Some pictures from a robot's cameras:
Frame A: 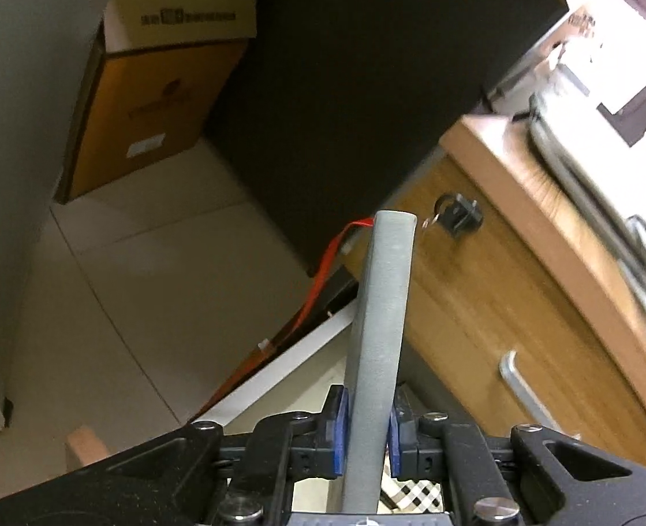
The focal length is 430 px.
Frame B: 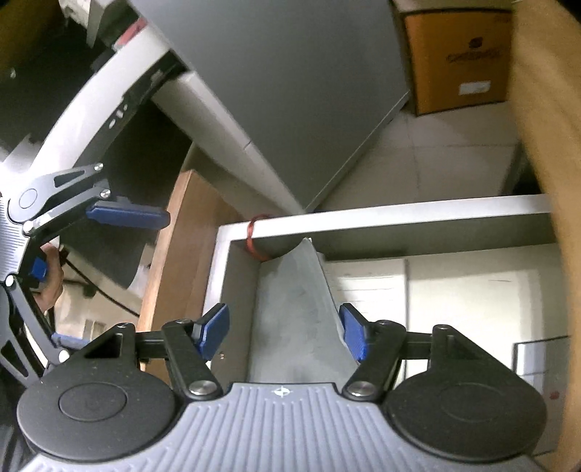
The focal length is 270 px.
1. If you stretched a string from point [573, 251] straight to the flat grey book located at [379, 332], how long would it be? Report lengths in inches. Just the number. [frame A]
7.8
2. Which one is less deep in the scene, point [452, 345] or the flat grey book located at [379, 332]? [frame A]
flat grey book located at [379, 332]
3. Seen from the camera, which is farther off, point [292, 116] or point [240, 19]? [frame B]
point [292, 116]
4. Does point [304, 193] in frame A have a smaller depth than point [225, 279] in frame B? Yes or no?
No.
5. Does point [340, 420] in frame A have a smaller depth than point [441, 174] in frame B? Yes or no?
Yes.
